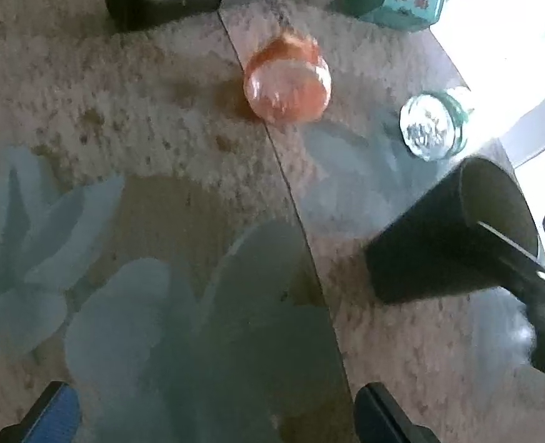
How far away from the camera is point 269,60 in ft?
0.839

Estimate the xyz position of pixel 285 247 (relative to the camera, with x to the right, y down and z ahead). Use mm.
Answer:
(9, 18, 264)

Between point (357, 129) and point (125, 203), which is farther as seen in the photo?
point (357, 129)

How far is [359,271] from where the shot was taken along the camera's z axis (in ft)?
0.908

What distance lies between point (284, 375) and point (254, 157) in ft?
0.514

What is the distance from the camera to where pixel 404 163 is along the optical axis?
1.109 ft

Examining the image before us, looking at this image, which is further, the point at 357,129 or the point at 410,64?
the point at 410,64

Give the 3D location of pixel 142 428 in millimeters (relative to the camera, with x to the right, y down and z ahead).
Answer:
(-74, 119, 190)

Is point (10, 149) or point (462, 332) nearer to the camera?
point (10, 149)

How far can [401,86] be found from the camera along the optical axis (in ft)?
1.273

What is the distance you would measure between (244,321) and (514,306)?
28.0cm

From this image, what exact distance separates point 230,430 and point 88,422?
0.285 feet

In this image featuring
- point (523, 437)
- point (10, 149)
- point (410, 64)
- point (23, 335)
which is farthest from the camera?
point (410, 64)

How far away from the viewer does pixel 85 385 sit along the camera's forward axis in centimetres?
18.9

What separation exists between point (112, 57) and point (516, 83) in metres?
2.527

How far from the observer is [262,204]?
272 millimetres

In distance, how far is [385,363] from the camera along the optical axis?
0.838 feet

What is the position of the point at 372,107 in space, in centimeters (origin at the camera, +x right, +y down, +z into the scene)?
(9.8, -11.1, 35.4)

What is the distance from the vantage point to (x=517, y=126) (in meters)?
0.672

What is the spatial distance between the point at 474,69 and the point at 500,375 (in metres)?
2.028

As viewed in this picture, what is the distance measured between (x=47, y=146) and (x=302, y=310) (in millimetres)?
214

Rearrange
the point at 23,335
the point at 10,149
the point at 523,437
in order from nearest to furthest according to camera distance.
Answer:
the point at 23,335 → the point at 10,149 → the point at 523,437

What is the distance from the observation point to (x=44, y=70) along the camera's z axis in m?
0.264
